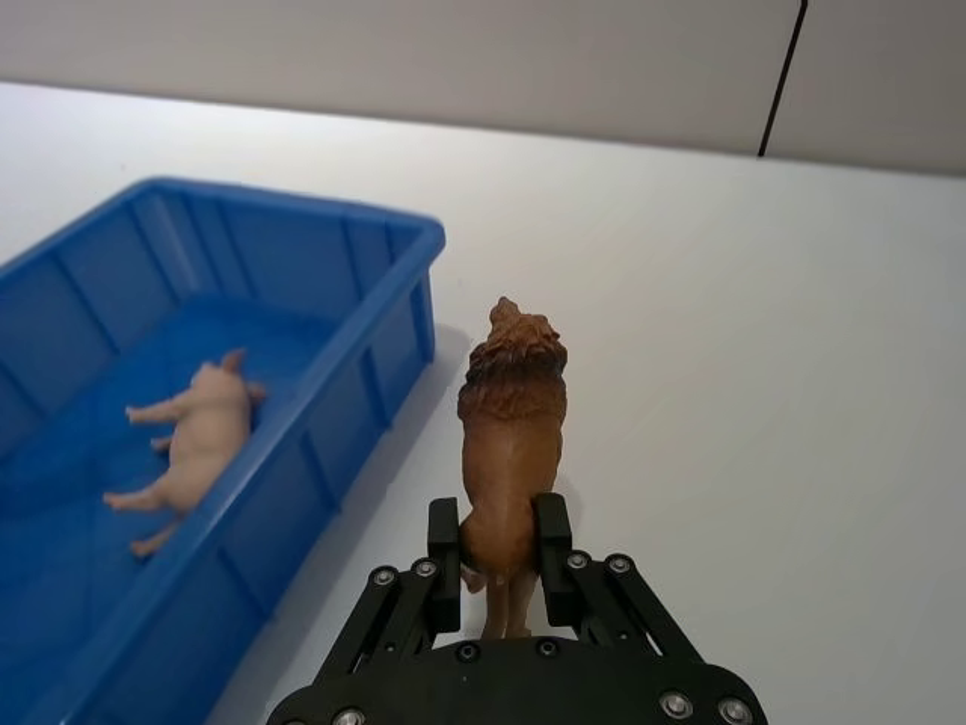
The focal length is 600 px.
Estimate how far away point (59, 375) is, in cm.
28.5
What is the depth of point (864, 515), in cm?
23.6
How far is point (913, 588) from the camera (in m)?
0.214
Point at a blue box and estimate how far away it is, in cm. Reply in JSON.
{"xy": [302, 216], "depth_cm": 29.4}
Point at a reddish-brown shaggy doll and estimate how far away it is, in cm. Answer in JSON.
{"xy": [510, 396], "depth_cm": 17.0}
